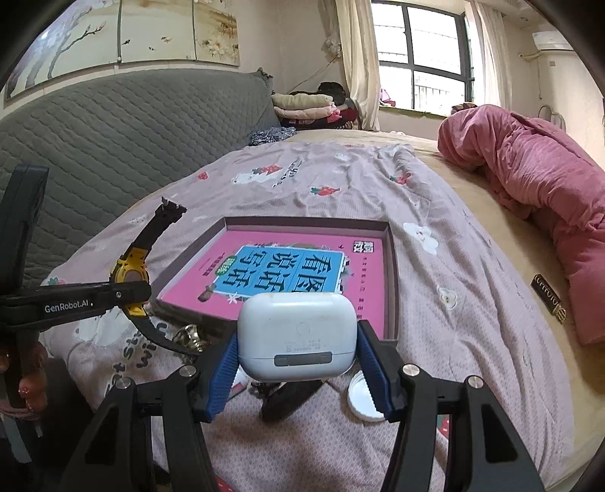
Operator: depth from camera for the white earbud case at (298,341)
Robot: 99 millimetres
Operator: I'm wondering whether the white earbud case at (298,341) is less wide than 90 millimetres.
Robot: yes
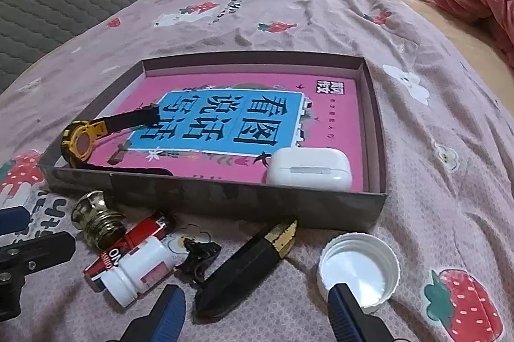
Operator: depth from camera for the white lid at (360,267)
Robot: 177 millimetres
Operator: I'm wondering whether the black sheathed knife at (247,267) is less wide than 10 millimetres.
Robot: no
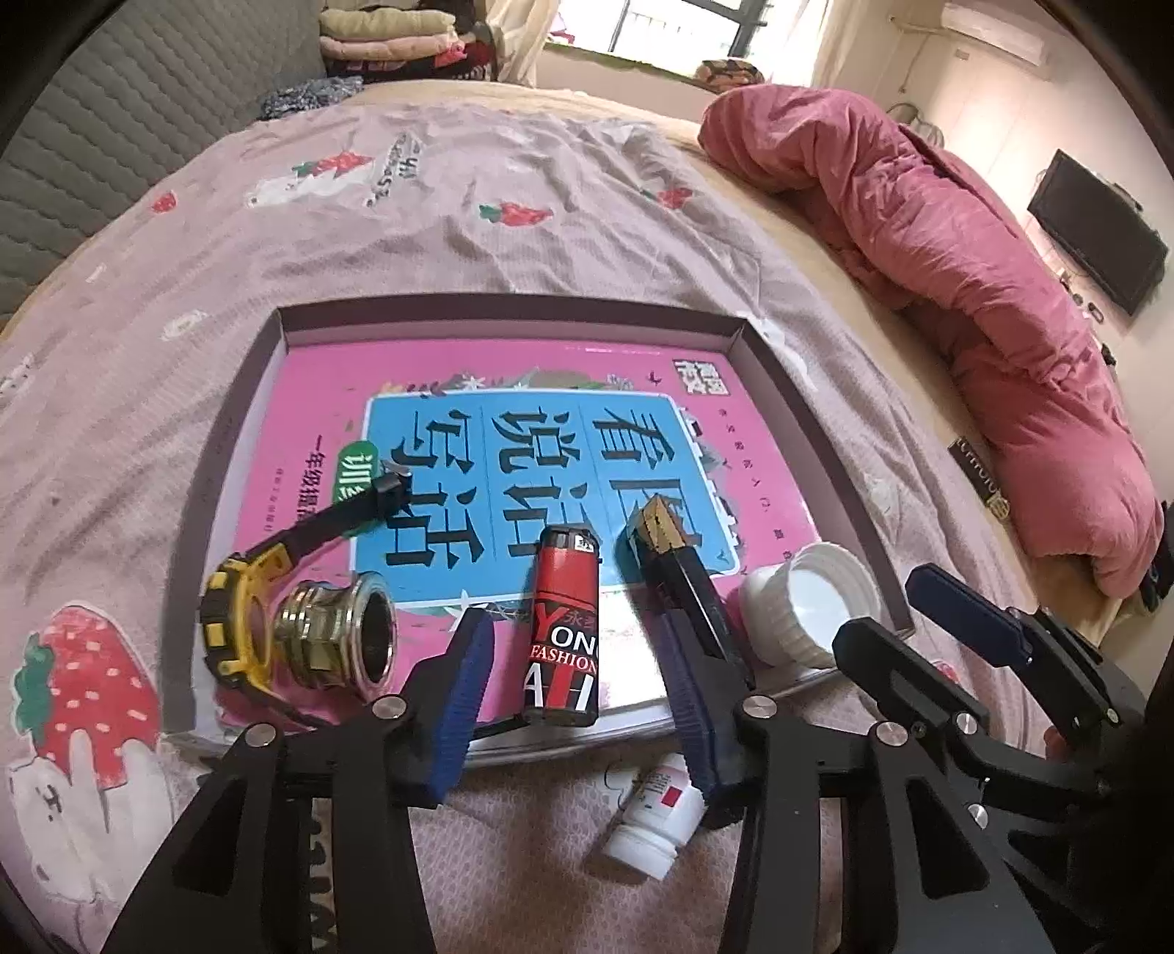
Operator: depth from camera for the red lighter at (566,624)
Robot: 143 millimetres
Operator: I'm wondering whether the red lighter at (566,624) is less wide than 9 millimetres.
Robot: no
